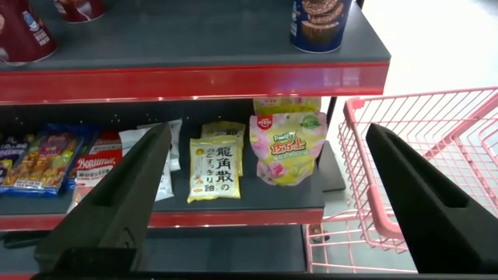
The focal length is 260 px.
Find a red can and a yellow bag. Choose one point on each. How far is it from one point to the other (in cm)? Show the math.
Red can: at (28, 45), depth: about 30.0 cm
Yellow bag: at (213, 150), depth: about 70.8 cm
Offset in the image plane: about 21.7 cm
Depth offset = 70.8 - 30.0 = 40.8 cm
Total distance = sqrt(offset in the image plane^2 + depth offset^2) = sqrt(21.7^2 + 40.8^2) = 46.2 cm
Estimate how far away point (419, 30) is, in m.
1.886
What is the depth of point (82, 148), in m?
0.731
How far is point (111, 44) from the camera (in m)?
0.334
